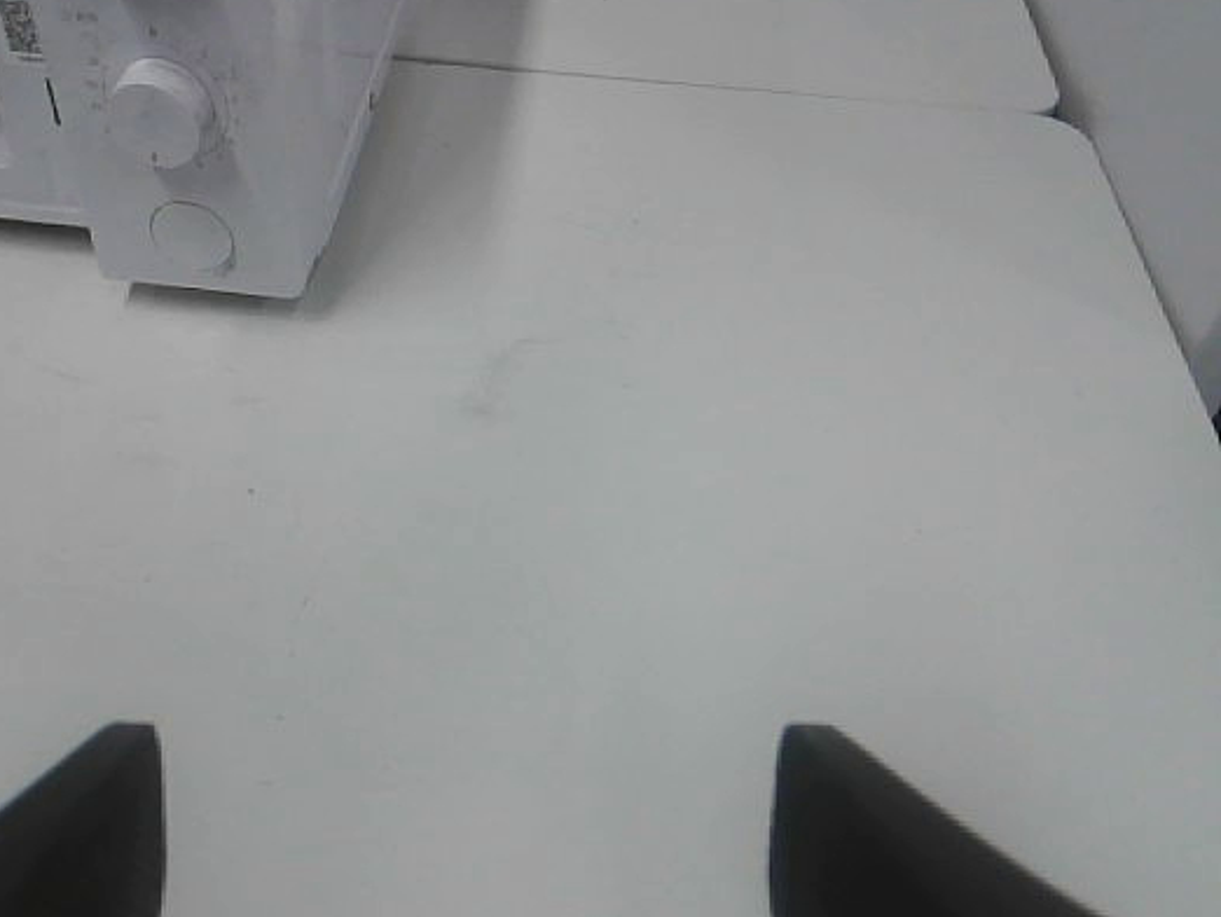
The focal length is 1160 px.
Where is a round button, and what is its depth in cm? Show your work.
Location: (190, 232)
Opposite edges: (150, 236), (232, 236)
Apparent span = 232 - 150 = 82 px
Real span ~ 3.7 cm
Depth = focal length * real span / apparent span = 1160 * 3.7 / 82 = 52.3 cm
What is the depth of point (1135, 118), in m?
0.610
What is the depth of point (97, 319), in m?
0.535
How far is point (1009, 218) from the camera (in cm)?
60.8
